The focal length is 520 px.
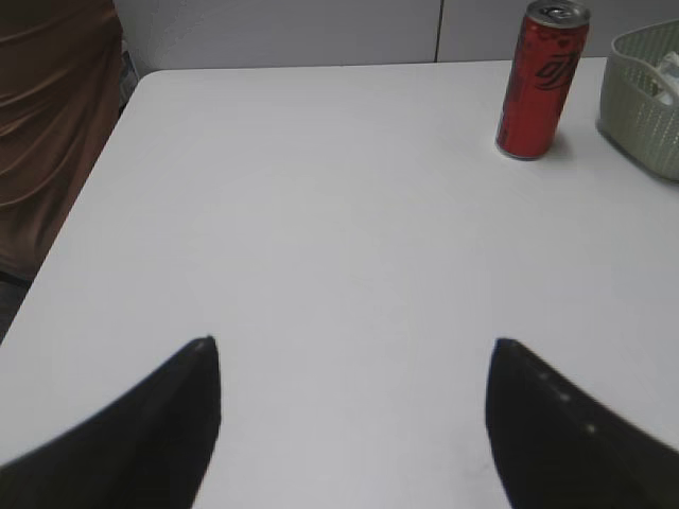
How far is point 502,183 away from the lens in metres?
0.508

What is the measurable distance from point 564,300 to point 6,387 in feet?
1.371

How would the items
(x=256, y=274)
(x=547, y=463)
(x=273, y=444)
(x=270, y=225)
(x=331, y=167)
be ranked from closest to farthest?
(x=547, y=463)
(x=273, y=444)
(x=256, y=274)
(x=270, y=225)
(x=331, y=167)

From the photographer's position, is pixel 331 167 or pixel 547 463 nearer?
pixel 547 463

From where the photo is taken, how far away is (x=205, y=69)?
0.678 meters

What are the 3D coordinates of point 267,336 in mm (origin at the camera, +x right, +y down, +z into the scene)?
(-57, 74, 396)

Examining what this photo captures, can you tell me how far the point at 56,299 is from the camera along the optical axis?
1.397ft

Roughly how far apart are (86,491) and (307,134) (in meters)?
0.532

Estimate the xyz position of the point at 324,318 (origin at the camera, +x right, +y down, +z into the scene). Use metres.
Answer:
(-0.014, 0.062, 0.406)

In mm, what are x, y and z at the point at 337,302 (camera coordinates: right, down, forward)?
(-4, 51, 416)

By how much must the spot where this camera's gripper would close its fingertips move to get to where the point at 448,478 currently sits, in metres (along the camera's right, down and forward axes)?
(0.063, 0.115, 0.203)

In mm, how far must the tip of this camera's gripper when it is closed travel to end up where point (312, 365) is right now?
265

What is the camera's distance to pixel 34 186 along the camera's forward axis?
789 millimetres

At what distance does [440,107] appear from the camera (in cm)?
60.3

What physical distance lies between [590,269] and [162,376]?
0.410 meters

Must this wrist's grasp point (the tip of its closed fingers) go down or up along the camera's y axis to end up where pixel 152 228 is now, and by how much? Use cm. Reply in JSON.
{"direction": "up", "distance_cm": 4.2}

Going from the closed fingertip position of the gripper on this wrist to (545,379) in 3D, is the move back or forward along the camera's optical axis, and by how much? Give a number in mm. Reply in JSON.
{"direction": "back", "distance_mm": 23}

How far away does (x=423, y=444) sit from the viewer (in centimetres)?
33.7

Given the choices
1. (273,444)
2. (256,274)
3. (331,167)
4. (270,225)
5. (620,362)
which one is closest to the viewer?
(273,444)

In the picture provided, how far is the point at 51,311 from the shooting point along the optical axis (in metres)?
0.417

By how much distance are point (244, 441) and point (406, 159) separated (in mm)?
319

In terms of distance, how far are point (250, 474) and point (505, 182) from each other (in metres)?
0.347

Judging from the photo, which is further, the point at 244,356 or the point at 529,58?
the point at 529,58

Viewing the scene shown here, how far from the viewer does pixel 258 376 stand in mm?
373

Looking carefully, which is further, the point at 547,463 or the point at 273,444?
the point at 273,444

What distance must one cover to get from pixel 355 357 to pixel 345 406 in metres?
0.038

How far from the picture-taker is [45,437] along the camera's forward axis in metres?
0.346
